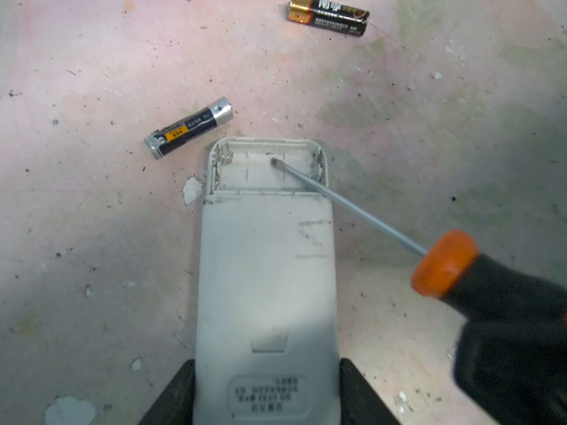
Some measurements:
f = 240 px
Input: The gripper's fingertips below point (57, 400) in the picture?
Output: No.
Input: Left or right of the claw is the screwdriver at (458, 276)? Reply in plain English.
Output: Pretty sure it's right.
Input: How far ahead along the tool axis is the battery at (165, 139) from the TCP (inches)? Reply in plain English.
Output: 2.0 inches in the pointing direction.
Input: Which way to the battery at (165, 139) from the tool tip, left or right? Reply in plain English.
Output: Hmm, left.
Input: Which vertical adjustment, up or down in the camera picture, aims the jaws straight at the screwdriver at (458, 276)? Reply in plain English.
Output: It has to go up to point at the screwdriver at (458, 276).
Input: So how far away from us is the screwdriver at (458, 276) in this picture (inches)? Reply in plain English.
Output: It's 2.2 inches away.
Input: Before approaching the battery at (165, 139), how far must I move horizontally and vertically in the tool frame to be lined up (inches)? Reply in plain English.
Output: In the end effector's frame, pointing the fingers straight at the battery at (165, 139) calls for a shift of 1.7 inches to the left and 2.9 inches up.
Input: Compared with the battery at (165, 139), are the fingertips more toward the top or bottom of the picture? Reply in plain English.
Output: The fingertips are nearer the bottom of the picture than the battery at (165, 139).
